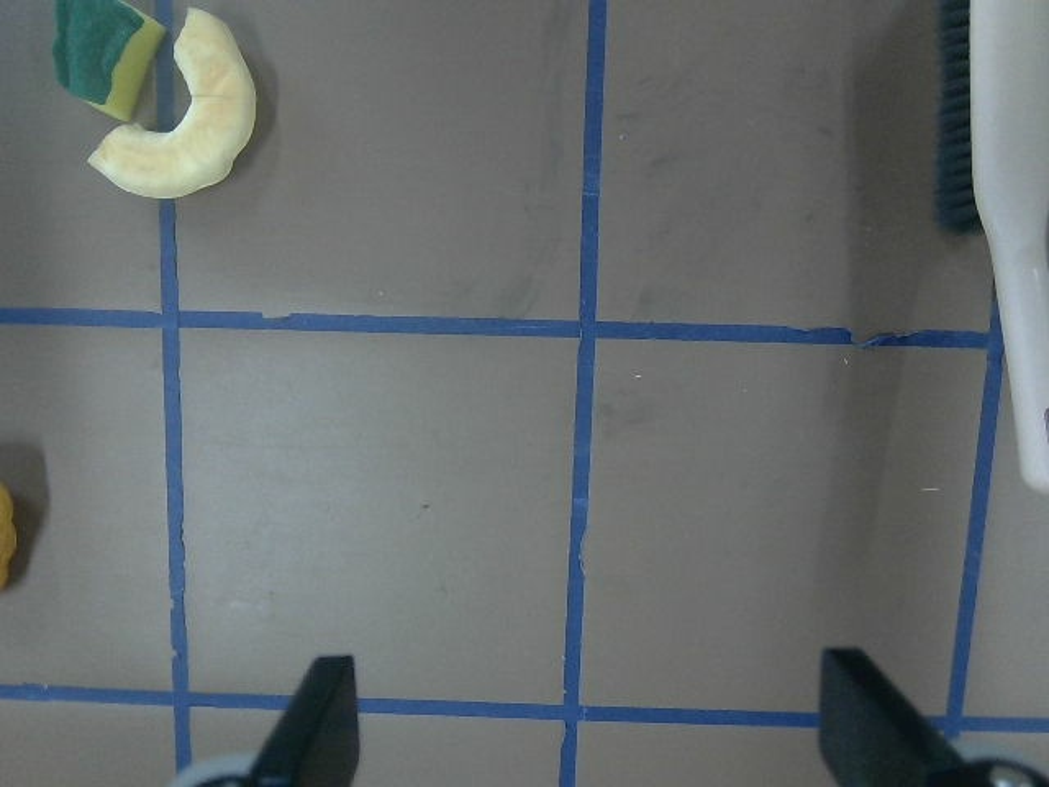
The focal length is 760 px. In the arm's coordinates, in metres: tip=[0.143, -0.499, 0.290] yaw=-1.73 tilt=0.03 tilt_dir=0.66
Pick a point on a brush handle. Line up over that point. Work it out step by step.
Brush handle: pixel (1007, 28)
Spot straight below the gripper: (561, 455)
Error right in the image ≈ 0.220 m
Error up in the image ≈ 0.219 m
Image right, in the arm's axes = (cos(yaw), sin(yaw)) = (cos(-1.73), sin(-1.73)) = (-0.159, -0.987)
Image up, in the arm's axes = (-sin(yaw), cos(yaw)) = (0.987, -0.159)
Move = error right · image right + error up · image up = 0.220 · (-0.159, -0.987) + 0.219 · (0.987, -0.159) = (0.181, -0.252) m
New position = tip + move = (0.143, -0.499) + (0.181, -0.252) = (0.324, -0.751) m
Distance to move = √(0.181² + (-0.252)²) = 0.310 m
Lined up before the move (within 0.02 m)? 0.310 ≥ 0.02, so no
